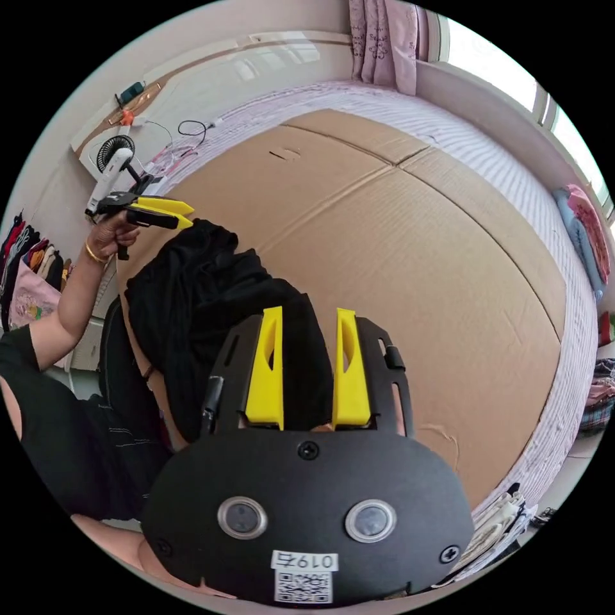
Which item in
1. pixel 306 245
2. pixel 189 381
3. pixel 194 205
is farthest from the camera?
pixel 194 205

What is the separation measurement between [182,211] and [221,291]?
0.305 m

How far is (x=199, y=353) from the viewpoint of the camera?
0.269 metres

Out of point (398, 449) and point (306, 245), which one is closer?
point (398, 449)

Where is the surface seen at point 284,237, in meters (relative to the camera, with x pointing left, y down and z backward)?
(0.047, -0.142, -0.327)

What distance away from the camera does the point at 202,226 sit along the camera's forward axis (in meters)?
0.330

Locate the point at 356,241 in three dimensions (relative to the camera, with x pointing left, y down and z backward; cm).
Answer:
(-8.7, -12.8, -30.7)

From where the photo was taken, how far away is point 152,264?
31.3cm

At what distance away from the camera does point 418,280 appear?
275mm

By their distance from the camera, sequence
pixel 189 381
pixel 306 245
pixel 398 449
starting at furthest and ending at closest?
1. pixel 306 245
2. pixel 189 381
3. pixel 398 449

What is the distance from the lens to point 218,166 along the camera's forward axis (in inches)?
17.65

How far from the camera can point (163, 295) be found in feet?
0.955

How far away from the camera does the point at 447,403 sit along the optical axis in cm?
21.4

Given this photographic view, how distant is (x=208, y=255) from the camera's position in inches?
12.57

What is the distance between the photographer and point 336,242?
311mm

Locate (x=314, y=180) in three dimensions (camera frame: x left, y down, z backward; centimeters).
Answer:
(-1.3, -31.3, -36.7)

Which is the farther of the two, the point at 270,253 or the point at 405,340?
the point at 270,253

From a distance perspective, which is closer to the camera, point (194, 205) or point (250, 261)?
point (250, 261)

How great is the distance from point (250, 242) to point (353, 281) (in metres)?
0.216

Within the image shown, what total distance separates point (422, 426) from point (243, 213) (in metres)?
0.540

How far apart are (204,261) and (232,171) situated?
1.149ft

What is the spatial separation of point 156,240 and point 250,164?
0.357 metres

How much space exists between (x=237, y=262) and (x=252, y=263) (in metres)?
0.028
